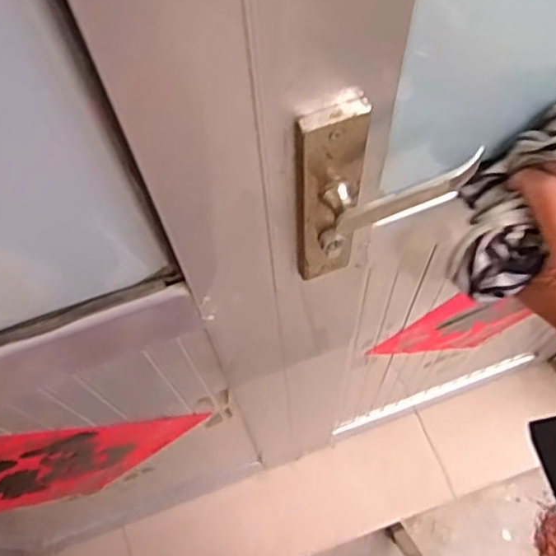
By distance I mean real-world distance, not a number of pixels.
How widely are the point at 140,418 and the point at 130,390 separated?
0.348ft

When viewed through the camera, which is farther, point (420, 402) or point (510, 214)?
point (420, 402)

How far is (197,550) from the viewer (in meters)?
1.143

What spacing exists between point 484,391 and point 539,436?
771mm

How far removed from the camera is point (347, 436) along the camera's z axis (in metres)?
1.171

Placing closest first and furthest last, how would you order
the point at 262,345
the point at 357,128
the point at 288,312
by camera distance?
1. the point at 357,128
2. the point at 288,312
3. the point at 262,345

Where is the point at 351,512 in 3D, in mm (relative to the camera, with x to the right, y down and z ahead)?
(132, 424, 1173)

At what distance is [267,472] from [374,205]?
2.980ft

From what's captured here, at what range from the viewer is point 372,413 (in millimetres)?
1146

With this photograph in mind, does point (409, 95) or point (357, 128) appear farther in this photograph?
point (409, 95)

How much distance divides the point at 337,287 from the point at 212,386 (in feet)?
0.711

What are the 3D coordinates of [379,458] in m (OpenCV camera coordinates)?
(0.184, 0.330, 1.189)

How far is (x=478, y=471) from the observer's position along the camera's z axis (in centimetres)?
119.1

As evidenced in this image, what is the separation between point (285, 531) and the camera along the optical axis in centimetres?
114.0

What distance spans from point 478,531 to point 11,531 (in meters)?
0.835

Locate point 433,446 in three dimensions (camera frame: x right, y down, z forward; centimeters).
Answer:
(28.4, 30.8, 119.3)

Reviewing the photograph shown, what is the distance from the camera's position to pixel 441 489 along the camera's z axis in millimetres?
1191

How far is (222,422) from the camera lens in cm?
80.3

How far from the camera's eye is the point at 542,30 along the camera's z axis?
899mm

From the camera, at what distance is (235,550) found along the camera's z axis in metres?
1.128

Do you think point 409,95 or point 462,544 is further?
point 462,544

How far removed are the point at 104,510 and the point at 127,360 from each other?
70.4cm

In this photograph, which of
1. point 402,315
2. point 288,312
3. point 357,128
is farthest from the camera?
point 402,315
